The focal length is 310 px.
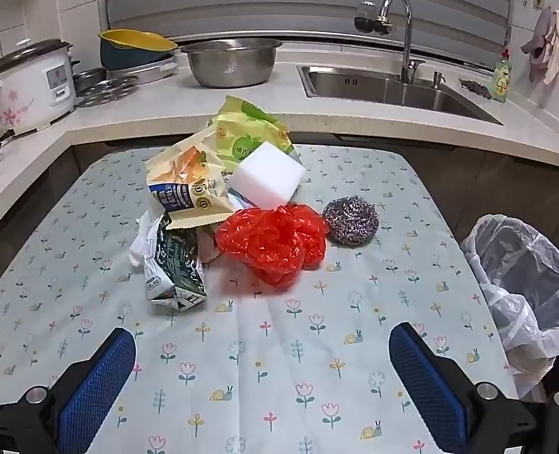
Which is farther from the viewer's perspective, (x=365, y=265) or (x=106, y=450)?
(x=365, y=265)

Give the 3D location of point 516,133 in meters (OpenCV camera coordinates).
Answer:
(0.658, -0.261, 0.649)

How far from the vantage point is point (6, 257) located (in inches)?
16.13

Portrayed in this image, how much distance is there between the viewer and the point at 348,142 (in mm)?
625

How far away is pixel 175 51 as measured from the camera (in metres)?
0.949

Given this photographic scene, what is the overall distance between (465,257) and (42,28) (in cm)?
156.9

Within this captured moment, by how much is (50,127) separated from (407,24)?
111.2 cm

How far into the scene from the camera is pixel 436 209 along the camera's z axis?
45.9 centimetres

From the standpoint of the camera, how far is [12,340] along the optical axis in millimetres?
254

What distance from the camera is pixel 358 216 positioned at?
38.6 centimetres

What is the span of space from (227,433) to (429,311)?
9.52 inches

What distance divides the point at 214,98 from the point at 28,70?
48.5cm

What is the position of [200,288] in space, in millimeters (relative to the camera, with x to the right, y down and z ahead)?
(-81, 63, 311)

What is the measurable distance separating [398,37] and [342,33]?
22.5cm

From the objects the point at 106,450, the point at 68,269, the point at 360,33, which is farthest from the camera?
the point at 360,33

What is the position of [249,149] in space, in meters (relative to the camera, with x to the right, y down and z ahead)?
(-0.042, -0.110, 0.434)

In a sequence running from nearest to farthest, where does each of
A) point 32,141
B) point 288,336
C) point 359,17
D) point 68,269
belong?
1. point 288,336
2. point 68,269
3. point 32,141
4. point 359,17

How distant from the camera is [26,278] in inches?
13.12

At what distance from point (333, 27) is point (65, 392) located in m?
1.238

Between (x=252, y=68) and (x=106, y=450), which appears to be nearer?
(x=106, y=450)

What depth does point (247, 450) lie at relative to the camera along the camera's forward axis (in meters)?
0.204

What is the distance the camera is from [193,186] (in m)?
0.307

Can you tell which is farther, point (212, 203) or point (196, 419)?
point (212, 203)
